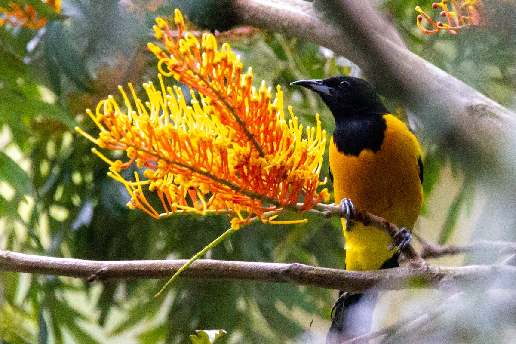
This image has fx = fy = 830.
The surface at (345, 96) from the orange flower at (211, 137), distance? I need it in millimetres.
238 millimetres
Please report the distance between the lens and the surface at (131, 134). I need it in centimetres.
46.4 centimetres
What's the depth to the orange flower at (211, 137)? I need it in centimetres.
47.2 centimetres
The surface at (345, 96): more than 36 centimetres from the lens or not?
yep
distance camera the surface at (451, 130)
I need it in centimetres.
31.8 centimetres
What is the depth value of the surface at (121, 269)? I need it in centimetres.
50.5 centimetres
